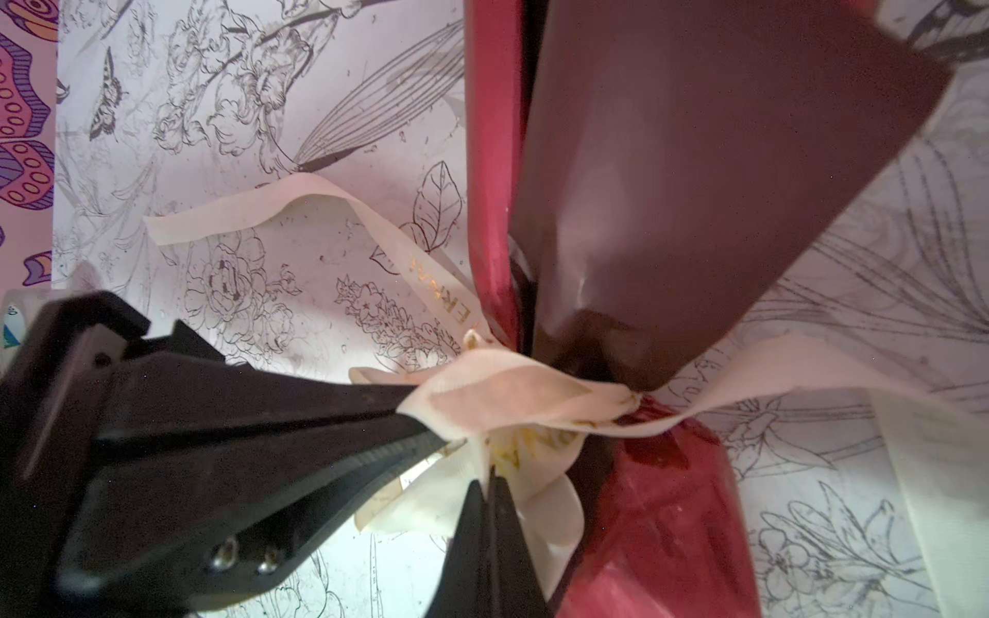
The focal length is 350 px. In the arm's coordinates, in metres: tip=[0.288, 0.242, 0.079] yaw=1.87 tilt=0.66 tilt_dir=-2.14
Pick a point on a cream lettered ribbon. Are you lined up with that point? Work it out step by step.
Cream lettered ribbon: pixel (523, 413)
Where the gripper would land if lowered straight down: (551, 423)
Gap right in the image ≈ 0.015 m (as if seen from straight overhead; perspective puts the point's pixel left of the landing spot)
Gap up in the image ≈ 0.025 m
Image right, in the arm's axes = (cos(yaw), sin(yaw)) = (cos(1.87), sin(1.87)) = (-0.295, 0.956)
Image up, in the arm's axes = (-sin(yaw), cos(yaw)) = (-0.956, -0.295)
Move = gap right · image right + gap up · image up = 0.015 · (-0.295, 0.956) + 0.025 · (-0.956, -0.295) = (-0.028, 0.007) m
Target = tip + move = (0.288, 0.242) + (-0.028, 0.007) = (0.260, 0.249) m
Length of the move = √((-0.028)² + 0.007²) = 0.029 m
Lined up (within 0.02 m)? 0.029 ≥ 0.02, so no
